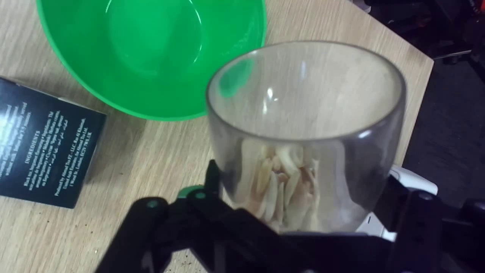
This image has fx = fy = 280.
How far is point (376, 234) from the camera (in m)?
0.351
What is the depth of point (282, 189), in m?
0.113
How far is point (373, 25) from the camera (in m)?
0.359
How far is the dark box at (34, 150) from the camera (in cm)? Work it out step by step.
Physical span ≈ 7.0 cm
Edge pixels: (17, 198), (54, 97)
Span in pixels = √((54 − 17)² + (198 − 97)²) = 108 px
Depth = focal length × physical span / span in pixels = 280 × 7.0 / 108 = 18.1 cm
